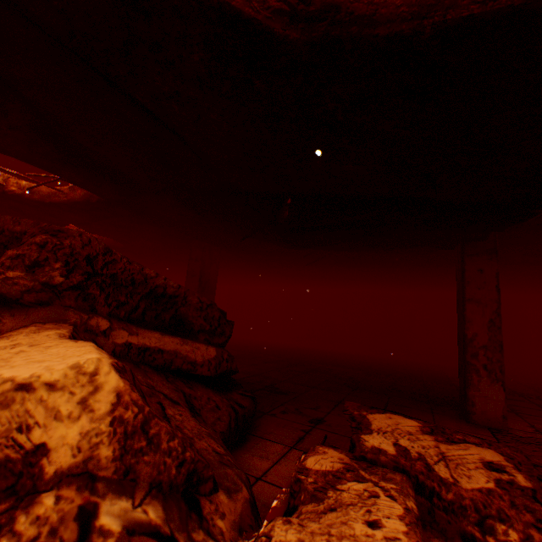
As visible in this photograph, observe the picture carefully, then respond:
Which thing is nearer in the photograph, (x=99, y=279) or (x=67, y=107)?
(x=99, y=279)

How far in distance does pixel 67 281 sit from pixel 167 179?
75.3 inches

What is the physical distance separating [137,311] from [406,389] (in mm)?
4935

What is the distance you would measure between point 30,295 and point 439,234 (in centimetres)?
387

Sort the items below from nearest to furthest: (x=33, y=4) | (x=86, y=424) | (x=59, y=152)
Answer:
1. (x=86, y=424)
2. (x=33, y=4)
3. (x=59, y=152)

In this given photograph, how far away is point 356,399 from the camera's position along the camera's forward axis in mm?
3928

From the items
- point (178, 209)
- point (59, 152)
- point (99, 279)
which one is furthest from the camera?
point (178, 209)

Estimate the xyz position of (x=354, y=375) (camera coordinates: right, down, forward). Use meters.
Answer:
(1.80, 2.26, 5.86)

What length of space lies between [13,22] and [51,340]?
1.63 metres

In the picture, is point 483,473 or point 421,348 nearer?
point 483,473

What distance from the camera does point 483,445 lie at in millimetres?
1237

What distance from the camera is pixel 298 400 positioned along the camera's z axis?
141 inches

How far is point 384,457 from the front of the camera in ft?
3.81

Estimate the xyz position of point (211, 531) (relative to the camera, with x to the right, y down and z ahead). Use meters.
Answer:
(-0.18, 0.78, 0.81)

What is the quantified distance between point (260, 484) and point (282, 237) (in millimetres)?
2640

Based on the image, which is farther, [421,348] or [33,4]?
[421,348]

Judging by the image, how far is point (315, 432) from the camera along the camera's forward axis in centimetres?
259

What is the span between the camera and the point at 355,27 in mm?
988

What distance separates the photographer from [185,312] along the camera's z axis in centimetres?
228

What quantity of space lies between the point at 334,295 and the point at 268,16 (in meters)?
11.7

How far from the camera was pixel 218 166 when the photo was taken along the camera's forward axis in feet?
7.91

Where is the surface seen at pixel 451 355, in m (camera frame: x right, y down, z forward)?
(6.56, 3.06, 9.83)

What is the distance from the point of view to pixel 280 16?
1029mm
